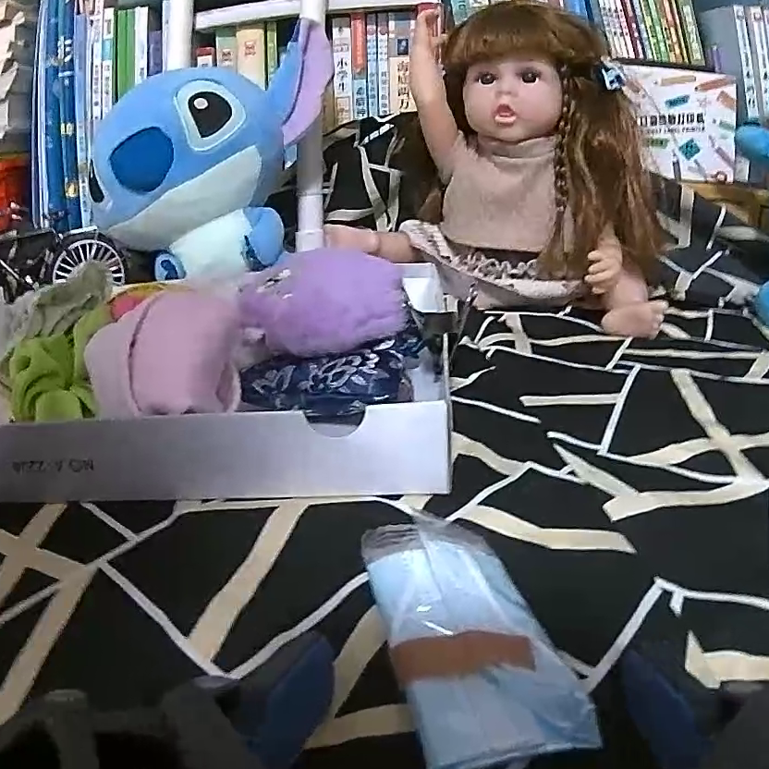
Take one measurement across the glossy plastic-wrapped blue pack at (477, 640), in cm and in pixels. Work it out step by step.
Actual size ≈ 3.5 cm
Edge pixels: (395, 668), (536, 621)
Size in pixels = √((536 - 395)² + (668 - 621)²) = 149 px
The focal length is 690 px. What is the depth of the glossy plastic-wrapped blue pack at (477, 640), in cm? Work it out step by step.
Depth = focal length × actual size / size in pixels = 690 × 3.5 / 149 = 16.2 cm
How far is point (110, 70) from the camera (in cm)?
42.6
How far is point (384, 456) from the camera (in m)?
0.228
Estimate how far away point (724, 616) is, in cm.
18.5
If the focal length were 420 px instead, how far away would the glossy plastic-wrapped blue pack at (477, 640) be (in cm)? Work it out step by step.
Depth = focal length × actual size / size in pixels = 420 × 3.5 / 149 = 9.9 cm
